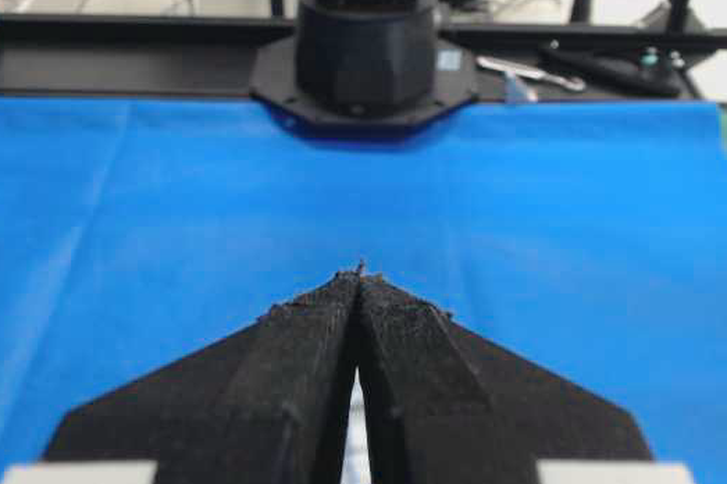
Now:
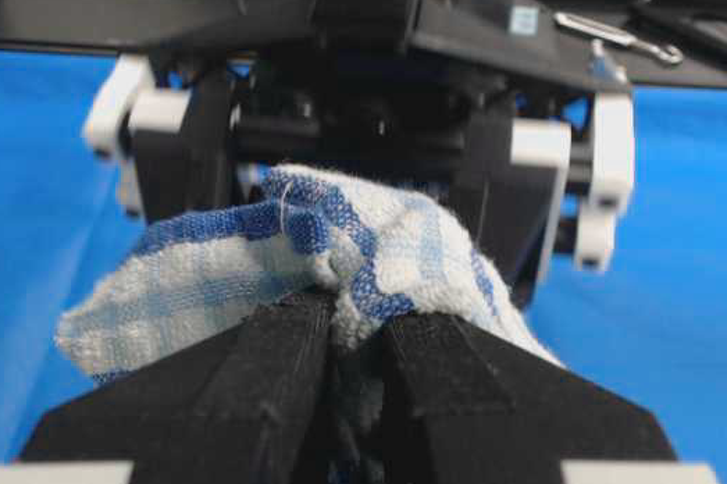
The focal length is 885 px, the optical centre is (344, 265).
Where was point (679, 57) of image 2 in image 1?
[582, 85]
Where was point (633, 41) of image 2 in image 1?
[543, 75]
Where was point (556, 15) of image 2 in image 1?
[478, 59]
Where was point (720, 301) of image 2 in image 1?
[618, 250]
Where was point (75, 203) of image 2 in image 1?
[74, 204]
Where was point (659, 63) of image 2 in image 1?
[566, 91]
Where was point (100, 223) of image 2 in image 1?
[96, 216]
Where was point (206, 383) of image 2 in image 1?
on the gripper
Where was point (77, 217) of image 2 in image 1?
[75, 213]
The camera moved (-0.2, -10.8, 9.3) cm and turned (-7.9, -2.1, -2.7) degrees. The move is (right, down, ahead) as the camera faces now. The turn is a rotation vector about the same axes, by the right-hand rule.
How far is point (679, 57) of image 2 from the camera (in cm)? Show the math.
Match in image 1: (582, 85)
Lens distortion: small
Corrected for the turn = (582, 85) rotated by (7.9, 2.1, 2.7) degrees = (639, -36)
Parallax in y = -36 - 57 = -93 px
Pixels from centre = -36 - 265 = -301 px
Depth = (focal length · move down - pixels from centre · move ahead) / parallax = (885 · (-10.8) - (-301) · 9.3) / (-93) = (-9558 - (-2799.3)) / (-93) = -6758.7 / (-93) = 72.7 cm
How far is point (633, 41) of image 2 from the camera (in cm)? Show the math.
Match in image 1: (543, 75)
Lens distortion: small
Corrected for the turn = (543, 75) rotated by (7.9, 2.1, 2.7) degrees = (598, -49)
Parallax in y = -49 - 41 = -90 px
Pixels from centre = -49 - 265 = -314 px
Depth = (focal length · move down - pixels from centre · move ahead) / parallax = (885 · (-10.8) - (-314) · 9.3) / (-90) = (-9558 - (-2920.2)) / (-90) = -6637.8 / (-90) = 73.8 cm
